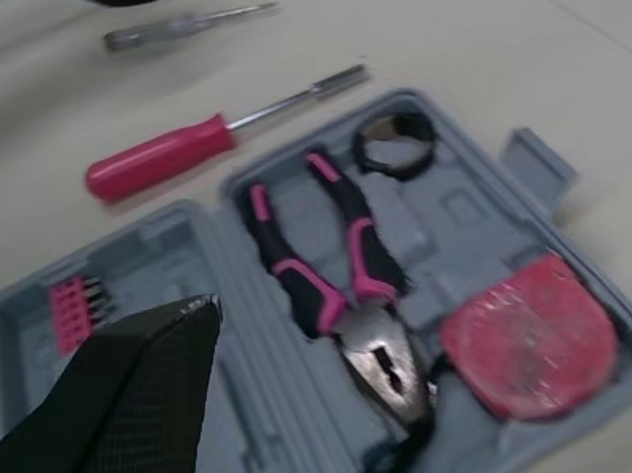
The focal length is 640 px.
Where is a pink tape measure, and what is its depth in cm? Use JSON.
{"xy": [526, 342], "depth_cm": 23.0}
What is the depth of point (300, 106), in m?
0.381
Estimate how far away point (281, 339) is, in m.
0.260
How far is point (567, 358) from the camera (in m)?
0.223
